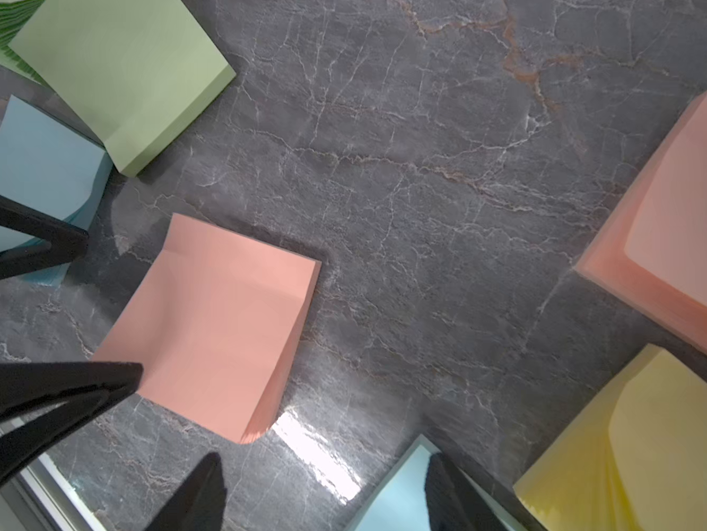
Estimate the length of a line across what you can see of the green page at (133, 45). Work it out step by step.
Real size ≈ 7.6 cm
Opposite edges: (68, 103), (181, 3)
Apparent size = √((181 − 68)² + (103 − 3)²) = 151 px
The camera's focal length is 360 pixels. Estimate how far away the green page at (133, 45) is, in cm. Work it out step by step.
Distance from the camera = focal length × real size / apparent size = 360 × 7.6 / 151 = 18.1 cm
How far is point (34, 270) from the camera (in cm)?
17.8
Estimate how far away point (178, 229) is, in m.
0.178
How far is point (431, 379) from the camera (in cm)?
15.9
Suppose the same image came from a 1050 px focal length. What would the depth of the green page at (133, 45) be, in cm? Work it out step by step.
Distance from the camera = focal length × real size / apparent size = 1050 × 7.6 / 151 = 52.8 cm
